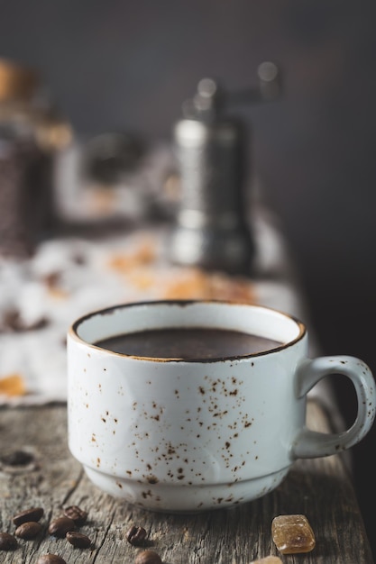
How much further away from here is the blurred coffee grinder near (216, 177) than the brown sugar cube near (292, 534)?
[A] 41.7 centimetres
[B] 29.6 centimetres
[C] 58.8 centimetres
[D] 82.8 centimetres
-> A
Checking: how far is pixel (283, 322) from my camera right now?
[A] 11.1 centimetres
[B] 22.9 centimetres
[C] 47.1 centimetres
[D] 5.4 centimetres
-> C
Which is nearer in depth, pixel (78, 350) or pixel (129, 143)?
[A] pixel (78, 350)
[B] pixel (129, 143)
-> A
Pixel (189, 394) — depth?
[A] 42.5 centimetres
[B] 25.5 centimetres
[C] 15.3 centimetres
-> A
